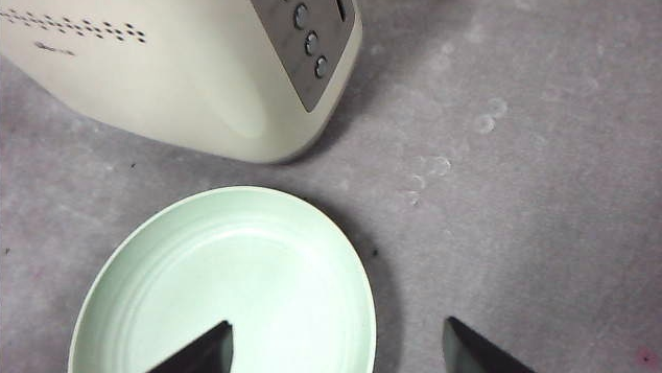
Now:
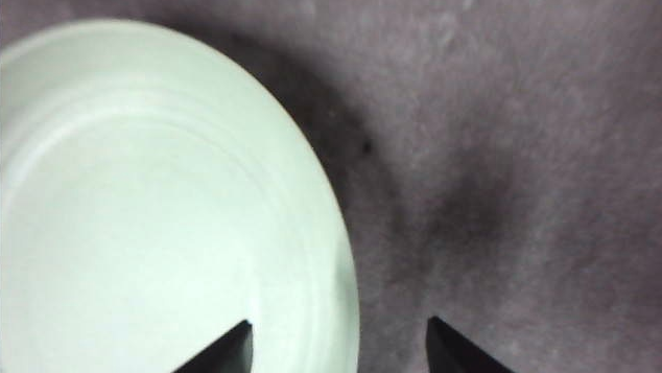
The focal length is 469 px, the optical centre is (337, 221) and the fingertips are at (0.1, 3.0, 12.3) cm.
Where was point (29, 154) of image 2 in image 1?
[175, 256]
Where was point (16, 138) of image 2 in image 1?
[170, 247]
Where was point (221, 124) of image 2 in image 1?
[296, 237]
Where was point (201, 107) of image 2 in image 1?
[285, 228]
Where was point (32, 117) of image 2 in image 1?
[183, 236]
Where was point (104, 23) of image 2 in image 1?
[230, 187]
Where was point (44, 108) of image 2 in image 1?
[191, 231]
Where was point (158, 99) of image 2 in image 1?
[259, 227]
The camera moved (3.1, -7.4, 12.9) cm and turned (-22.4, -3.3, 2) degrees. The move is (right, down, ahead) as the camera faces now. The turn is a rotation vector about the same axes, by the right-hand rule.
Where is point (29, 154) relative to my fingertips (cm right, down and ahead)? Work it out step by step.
In image 1: (175, 256)
Lens distortion: small
Corrected for the turn = (175, 256) rotated by (22.4, 3.3, -2) degrees = (196, 74)
Shift in x = 196 - 29 = 167 px
Pixels from centre = 196 - 337 = -141 px
Depth = (focal length * move right - pixels from centre * move ahead) / shift = (469 * 3.1 - (-141) * 12.9) / 167 = (1453.9 - (-1818.9)) / 167 = 3272.8 / 167 = 19.6 cm
Right of the camera ≈ -12.7 cm
Down from the camera ≈ -2.8 cm
Offset = (right, down, depth) - fingertips = (-12.7, -2.8, 19.6) - (0.1, 3.0, 12.3) = (-12.8, -5.8, 7.3) cm
If I closed now, would that point be between the fingertips? no
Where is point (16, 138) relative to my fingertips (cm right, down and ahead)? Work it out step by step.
In image 1: (170, 247)
Lens distortion: small
Corrected for the turn = (170, 247) rotated by (22.4, 3.3, -2) degrees = (190, 65)
Shift in x = 190 - 16 = 174 px
Pixels from centre = 190 - 337 = -147 px
Depth = (focal length * move right - pixels from centre * move ahead) / shift = (469 * 3.1 - (-147) * 12.9) / 174 = (1453.9 - (-1896.3)) / 174 = 3350.2 / 174 = 19.3 cm
Right of the camera = (x - centre x) * depth / focal length = (16 - 337) * 19.3 / 469 = -13.2 cm
Down from the camera = (y - centre y) * depth / focal length = (138 - 221) * 19.3 / 469 = -3.4 cm
Offset = (right, down, depth) - fingertips = (-13.2, -3.4, 19.3) - (0.1, 3.0, 12.3) = (-13.3, -6.4, 7.0) cm
If I closed now, would that point be between the fingertips? no
